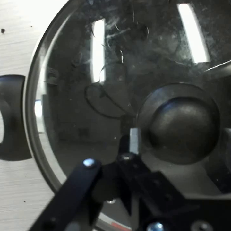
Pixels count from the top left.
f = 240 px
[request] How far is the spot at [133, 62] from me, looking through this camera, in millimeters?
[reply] 200
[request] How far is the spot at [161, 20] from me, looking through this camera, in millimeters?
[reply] 192
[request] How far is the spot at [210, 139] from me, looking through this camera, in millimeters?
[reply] 152
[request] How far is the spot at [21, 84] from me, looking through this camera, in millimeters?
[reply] 221
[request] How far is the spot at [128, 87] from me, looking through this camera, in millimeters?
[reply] 204
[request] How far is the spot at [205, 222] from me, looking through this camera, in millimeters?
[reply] 72
